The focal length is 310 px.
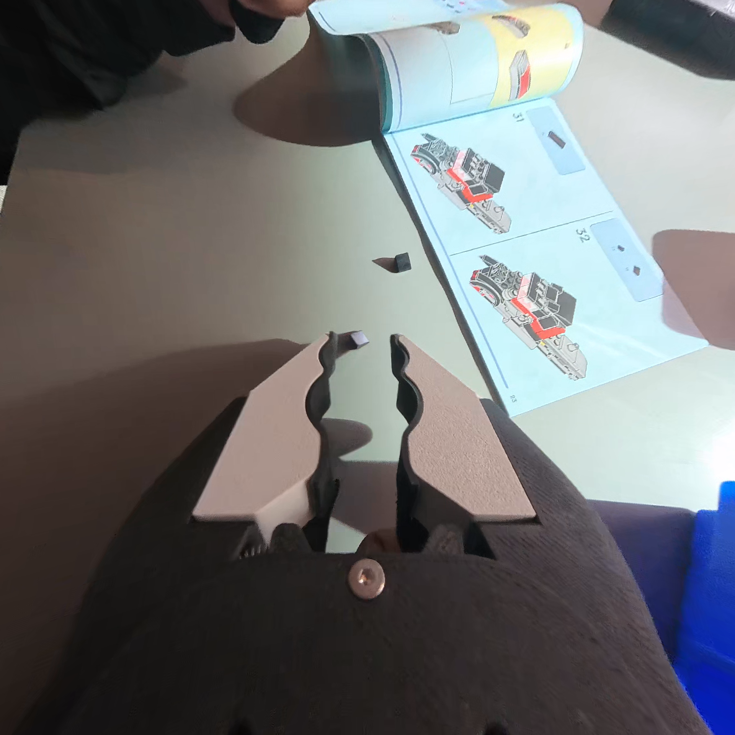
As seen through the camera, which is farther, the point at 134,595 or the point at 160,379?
the point at 160,379

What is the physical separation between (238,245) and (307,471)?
0.153 metres

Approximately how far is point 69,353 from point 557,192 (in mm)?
295

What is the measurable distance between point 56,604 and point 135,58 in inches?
11.48

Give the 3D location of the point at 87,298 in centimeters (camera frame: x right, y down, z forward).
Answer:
(-14.9, -3.7, 16.4)

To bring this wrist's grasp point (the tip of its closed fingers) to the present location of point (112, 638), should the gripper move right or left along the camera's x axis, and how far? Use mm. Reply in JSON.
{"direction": "left", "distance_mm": 37}

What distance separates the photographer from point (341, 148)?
20.0 centimetres

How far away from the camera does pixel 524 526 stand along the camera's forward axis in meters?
0.063

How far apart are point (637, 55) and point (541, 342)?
26.3 cm

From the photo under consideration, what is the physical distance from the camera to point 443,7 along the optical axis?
0.239 meters

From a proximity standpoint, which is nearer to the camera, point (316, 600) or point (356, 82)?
point (316, 600)

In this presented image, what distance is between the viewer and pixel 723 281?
0.613 ft

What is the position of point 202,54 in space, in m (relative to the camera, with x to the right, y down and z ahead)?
(-0.116, -0.220, 0.216)

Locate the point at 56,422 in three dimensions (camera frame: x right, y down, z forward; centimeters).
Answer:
(-14.8, 2.6, 14.7)

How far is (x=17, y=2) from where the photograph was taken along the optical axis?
0.510 ft

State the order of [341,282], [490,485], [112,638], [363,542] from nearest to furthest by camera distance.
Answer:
[112,638] < [490,485] < [363,542] < [341,282]

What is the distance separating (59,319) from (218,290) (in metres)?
0.080

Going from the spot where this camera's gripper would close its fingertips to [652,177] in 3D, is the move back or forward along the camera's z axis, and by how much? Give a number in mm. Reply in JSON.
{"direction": "forward", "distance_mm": 53}

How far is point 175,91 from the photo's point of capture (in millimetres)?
206

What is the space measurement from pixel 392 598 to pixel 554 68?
0.944 feet

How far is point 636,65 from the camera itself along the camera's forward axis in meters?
0.235

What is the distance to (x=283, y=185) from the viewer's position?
0.190m

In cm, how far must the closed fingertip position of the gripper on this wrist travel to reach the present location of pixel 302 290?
4.9

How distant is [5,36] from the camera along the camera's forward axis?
16.3 centimetres

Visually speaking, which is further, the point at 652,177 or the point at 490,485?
the point at 652,177

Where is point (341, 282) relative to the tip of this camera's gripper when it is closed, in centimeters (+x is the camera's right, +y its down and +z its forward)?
(-1.3, -3.3, 2.1)

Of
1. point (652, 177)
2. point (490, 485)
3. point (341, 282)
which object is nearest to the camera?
point (490, 485)
